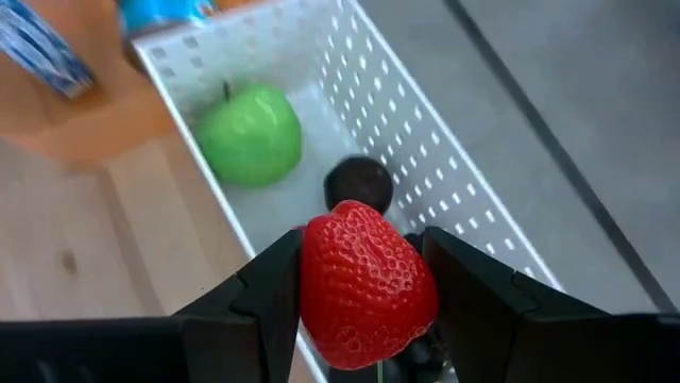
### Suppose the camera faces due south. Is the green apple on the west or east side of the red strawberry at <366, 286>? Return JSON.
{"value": "east"}

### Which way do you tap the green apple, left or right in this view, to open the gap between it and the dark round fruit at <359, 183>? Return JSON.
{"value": "left"}

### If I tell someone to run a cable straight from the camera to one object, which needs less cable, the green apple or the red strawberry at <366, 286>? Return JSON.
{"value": "the red strawberry"}

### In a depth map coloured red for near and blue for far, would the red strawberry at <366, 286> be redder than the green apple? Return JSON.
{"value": "yes"}

